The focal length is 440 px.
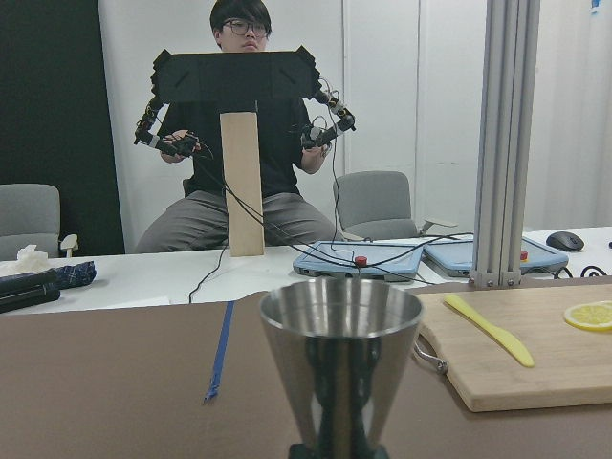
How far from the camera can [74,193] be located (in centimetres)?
227.0

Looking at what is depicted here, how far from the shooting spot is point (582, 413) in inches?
14.85

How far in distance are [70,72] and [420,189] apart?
195.3cm

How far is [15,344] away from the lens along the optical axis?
1.770 feet

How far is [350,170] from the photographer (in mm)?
2562

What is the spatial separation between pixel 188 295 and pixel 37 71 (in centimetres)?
179.2

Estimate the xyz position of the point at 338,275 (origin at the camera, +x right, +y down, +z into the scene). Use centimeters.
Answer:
(7.6, 10.3, 104.1)

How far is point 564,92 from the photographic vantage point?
255.0 cm

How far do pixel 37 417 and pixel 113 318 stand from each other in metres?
0.214

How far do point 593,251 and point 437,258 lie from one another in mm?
455

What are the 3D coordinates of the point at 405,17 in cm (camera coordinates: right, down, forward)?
(53.7, -116.0, 240.4)

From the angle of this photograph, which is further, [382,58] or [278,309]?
[382,58]

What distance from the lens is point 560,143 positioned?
8.563ft

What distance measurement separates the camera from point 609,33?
2.319m

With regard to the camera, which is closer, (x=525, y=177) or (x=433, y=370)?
(x=433, y=370)

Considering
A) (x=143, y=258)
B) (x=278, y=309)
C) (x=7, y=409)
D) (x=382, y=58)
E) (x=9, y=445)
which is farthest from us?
(x=382, y=58)

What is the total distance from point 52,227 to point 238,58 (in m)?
1.578

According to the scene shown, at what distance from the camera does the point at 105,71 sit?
2.265 m

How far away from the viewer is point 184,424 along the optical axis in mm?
384

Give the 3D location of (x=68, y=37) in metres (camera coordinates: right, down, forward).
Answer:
(-1.143, -0.933, 2.126)

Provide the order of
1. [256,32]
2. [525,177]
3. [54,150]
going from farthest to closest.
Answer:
1. [54,150]
2. [256,32]
3. [525,177]

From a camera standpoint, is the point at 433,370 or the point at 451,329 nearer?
the point at 433,370

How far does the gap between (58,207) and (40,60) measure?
0.703 meters
